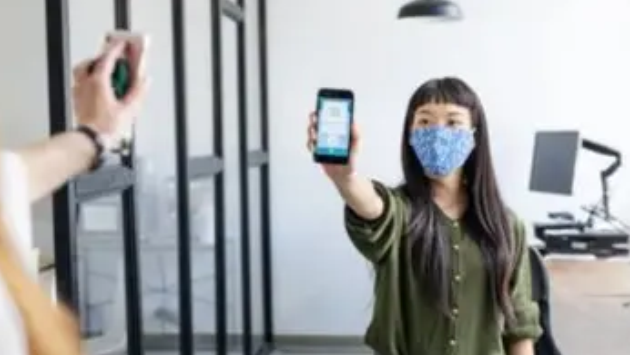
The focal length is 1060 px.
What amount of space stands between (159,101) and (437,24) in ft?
7.61

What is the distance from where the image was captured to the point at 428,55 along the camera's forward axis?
6.29 meters

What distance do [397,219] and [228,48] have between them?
11.3 ft

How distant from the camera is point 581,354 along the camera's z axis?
124 inches

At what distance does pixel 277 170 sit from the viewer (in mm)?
6448

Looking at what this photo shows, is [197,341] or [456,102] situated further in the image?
[197,341]

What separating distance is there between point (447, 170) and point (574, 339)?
1201 mm

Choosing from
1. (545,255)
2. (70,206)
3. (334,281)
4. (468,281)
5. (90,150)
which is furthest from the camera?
(334,281)

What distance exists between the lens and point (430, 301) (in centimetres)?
232

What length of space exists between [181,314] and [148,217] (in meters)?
0.54

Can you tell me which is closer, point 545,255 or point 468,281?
point 468,281

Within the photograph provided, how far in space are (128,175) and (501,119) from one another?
3173 mm

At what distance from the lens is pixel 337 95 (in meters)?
2.37

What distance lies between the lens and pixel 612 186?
627cm

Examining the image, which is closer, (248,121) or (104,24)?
(104,24)

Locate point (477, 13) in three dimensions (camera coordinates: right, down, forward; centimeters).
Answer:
(95, -96, 624)

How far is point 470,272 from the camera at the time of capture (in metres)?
2.34

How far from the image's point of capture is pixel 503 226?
2390 millimetres

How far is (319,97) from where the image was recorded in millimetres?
2397

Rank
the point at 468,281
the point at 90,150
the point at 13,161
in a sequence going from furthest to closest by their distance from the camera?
the point at 468,281, the point at 90,150, the point at 13,161

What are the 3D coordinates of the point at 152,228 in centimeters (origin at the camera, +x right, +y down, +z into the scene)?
(-67, 21, 431)

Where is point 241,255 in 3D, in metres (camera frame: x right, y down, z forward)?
(-0.41, 0.43, 5.83)

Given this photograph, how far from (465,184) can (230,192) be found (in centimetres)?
325
